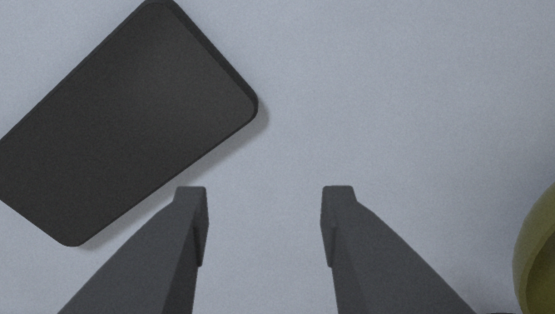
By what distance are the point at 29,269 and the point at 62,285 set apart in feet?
0.07

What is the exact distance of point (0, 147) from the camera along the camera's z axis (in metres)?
0.20

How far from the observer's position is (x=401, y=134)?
0.21 metres

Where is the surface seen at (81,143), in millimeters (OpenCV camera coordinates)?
(-94, -6, 201)

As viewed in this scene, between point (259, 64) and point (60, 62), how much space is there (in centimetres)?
9.0

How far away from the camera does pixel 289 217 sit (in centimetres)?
23.8

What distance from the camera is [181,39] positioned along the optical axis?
0.18m

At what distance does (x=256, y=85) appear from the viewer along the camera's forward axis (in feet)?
0.64

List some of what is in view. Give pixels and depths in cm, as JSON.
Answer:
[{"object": "phone", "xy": [119, 125], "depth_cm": 19.6}]

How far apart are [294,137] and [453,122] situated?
7.5 cm

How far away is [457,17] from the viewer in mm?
183

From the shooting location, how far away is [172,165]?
8.20 inches

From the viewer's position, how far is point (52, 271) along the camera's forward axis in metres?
0.26

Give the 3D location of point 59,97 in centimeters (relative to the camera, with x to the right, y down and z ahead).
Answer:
(-9.8, -2.7, 18.8)
